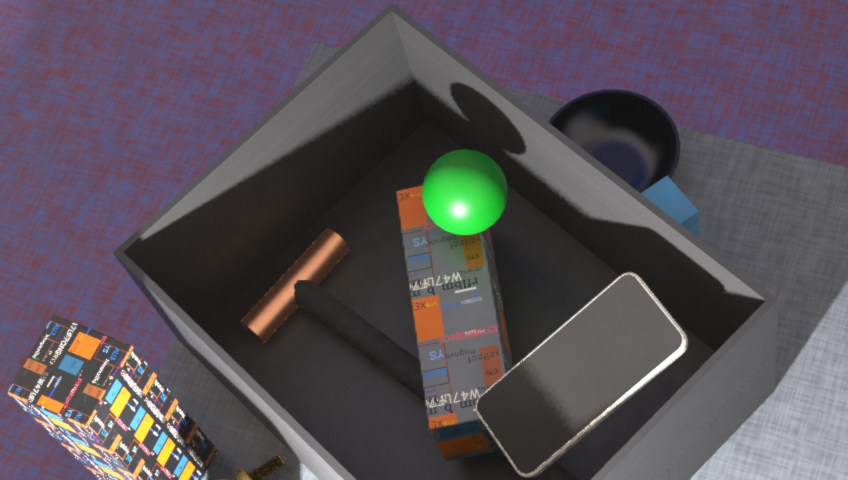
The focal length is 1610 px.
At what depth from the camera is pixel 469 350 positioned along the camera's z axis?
4.026 ft

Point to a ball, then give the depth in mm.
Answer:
(464, 192), 1222 mm

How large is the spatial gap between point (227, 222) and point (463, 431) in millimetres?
265

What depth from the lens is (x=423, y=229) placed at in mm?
1286

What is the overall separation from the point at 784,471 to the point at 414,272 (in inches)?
12.79

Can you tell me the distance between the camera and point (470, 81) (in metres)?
1.27

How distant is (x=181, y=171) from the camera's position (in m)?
2.30

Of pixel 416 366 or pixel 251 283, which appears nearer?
pixel 416 366

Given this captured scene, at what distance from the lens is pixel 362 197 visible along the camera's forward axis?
4.636 ft

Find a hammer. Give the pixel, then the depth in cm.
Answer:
[344, 323], 133.1 cm

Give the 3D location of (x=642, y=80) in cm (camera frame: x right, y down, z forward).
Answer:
(30.4, -22.2, 223.5)

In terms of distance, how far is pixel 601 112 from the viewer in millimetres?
1394

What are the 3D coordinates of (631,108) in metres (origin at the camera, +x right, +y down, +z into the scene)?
(0.179, -0.113, 1.386)

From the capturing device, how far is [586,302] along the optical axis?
132.9cm

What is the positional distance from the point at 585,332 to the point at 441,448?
0.507ft

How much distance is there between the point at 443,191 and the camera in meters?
1.23

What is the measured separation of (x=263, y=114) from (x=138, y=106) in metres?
0.19

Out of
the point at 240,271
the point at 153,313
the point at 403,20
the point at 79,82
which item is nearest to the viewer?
the point at 403,20

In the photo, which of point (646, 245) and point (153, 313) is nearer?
point (646, 245)
